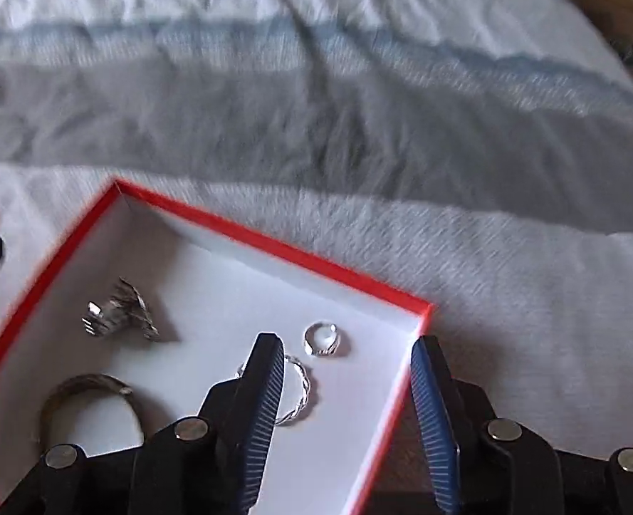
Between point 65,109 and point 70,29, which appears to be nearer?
point 65,109

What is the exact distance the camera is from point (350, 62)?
387mm

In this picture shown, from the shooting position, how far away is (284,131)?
1.064 feet

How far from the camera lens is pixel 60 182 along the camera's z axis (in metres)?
0.296

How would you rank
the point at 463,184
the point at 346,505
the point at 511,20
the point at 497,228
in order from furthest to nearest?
the point at 511,20 → the point at 463,184 → the point at 497,228 → the point at 346,505

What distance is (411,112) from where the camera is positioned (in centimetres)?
34.6

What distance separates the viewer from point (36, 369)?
21.8 centimetres

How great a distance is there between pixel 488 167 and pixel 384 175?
0.283 feet

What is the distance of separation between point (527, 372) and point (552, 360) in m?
0.019

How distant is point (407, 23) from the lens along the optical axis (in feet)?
1.507

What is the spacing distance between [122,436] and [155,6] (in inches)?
19.79

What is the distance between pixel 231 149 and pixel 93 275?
0.437ft

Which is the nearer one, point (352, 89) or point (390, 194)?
point (390, 194)

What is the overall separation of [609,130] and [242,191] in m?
0.358

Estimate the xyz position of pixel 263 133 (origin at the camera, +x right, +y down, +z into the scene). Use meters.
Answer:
(-0.041, -0.093, 0.323)

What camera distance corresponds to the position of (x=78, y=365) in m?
0.223

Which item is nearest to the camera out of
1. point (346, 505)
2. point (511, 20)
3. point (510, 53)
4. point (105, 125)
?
point (346, 505)

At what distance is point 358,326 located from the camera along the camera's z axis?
0.793 ft

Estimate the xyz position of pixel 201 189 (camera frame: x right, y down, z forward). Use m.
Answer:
(-0.078, -0.045, 0.290)

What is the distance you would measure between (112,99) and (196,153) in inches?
4.98

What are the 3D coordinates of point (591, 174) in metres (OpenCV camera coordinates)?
(0.234, -0.069, 0.318)

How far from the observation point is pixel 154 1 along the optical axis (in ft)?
1.583

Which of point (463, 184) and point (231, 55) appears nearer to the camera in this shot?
point (463, 184)
